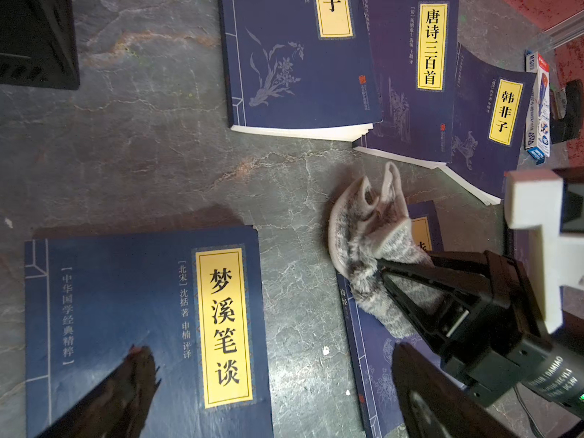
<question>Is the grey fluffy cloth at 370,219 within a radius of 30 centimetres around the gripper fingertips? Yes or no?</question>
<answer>Yes</answer>
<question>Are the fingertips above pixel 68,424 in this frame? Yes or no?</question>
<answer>Yes</answer>
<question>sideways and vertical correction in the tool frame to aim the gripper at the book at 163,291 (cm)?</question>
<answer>Left by 6.9 centimetres and down by 2.0 centimetres</answer>
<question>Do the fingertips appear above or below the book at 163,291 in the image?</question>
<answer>Below</answer>
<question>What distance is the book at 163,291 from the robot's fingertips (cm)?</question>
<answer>9.1 centimetres</answer>
